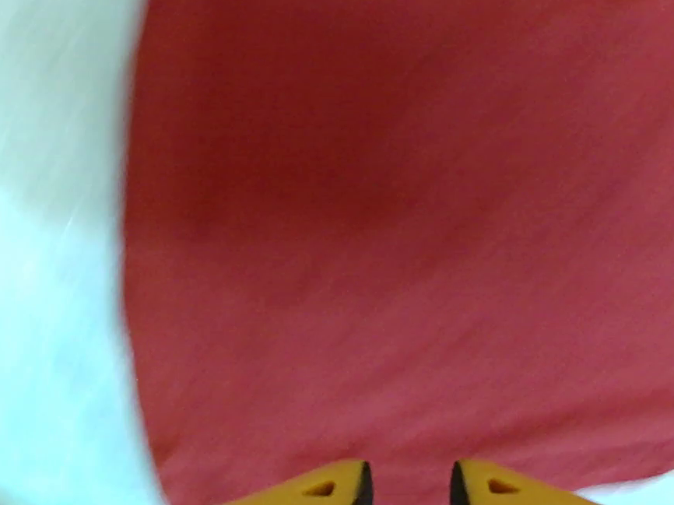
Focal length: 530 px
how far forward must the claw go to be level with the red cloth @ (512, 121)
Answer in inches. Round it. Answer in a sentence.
In the pointing direction, the distance still to close between the jaws and the red cloth @ (512, 121) is 3 in.
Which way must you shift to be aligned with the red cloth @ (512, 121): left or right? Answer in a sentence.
To grasp the red cloth @ (512, 121), the jaws have to slide right.
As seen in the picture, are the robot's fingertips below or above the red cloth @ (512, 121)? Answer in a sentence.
The robot's fingertips appear below the red cloth @ (512, 121) in the picture.
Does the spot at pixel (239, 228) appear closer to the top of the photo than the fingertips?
Yes.
